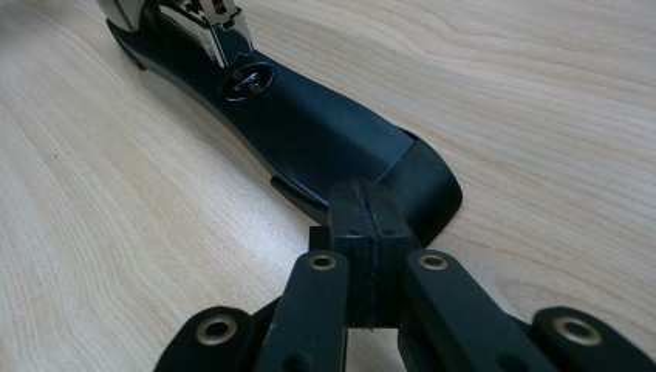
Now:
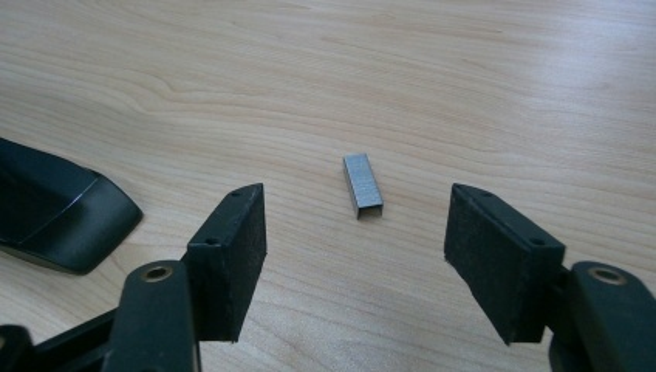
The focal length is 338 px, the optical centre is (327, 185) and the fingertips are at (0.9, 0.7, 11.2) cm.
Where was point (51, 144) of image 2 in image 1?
[321, 79]
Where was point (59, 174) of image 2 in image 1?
[363, 123]
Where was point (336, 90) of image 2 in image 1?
out of view
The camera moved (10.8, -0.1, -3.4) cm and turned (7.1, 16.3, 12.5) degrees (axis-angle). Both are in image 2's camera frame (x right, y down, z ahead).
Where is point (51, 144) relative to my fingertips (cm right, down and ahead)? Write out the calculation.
In image 1: (321, 79)
Lens distortion: small
Corrected for the turn = (321, 79) rotated by (-7.1, -16.3, -12.5) degrees = (205, 133)
Disparity in x = 205 - 51 = 154 px
Pixels from centre = 205 - 327 = -122 px
Depth = (focal length * move right - pixels from centre * move ahead) / disparity = (338 * 10.8 - (-122) * (-3.4)) / 154 = (3650.4 - 414.8) / 154 = 3235.6 / 154 = 21.0 cm
Right of the camera: about -17.4 cm
Down from the camera: about -2.6 cm
Offset = (right, down, depth) - fingertips = (-17.4, -2.6, 21.0) - (0.9, 0.7, 11.2) = (-18.3, -3.3, 9.8) cm
Between the fingers? no
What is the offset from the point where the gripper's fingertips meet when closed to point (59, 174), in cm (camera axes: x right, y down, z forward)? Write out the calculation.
In image 1: (363, 123)
Lens distortion: small
Corrected for the turn = (363, 123) rotated by (-7.1, -16.3, -12.5) degrees = (257, 169)
Disparity in x = 257 - 59 = 198 px
Pixels from centre = 257 - 327 = -70 px
Depth = (focal length * move right - pixels from centre * move ahead) / disparity = (338 * 10.8 - (-70) * (-3.4)) / 198 = (3650.4 - 238) / 198 = 3412.4 / 198 = 17.2 cm
Right of the camera: about -13.8 cm
Down from the camera: about -0.6 cm
Offset = (right, down, depth) - fingertips = (-13.8, -0.6, 17.2) - (0.9, 0.7, 11.2) = (-14.7, -1.3, 6.0) cm
Between the fingers? no
